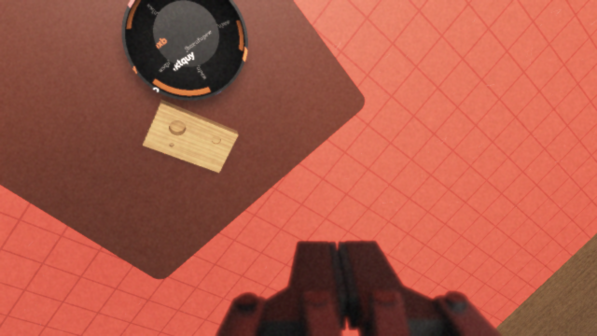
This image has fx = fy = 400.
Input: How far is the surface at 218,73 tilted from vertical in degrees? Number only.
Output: 31
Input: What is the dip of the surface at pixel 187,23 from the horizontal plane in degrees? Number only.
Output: 0
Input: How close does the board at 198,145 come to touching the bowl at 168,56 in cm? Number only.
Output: 2.8
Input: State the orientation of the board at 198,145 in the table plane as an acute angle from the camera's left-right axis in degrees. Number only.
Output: 30
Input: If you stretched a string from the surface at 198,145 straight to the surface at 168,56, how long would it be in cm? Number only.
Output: 9.8
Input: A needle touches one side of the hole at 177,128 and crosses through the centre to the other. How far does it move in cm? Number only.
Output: 1.7
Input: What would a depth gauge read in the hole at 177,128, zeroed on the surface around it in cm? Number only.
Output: 1.2
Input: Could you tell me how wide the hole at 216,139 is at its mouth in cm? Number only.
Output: 1.0
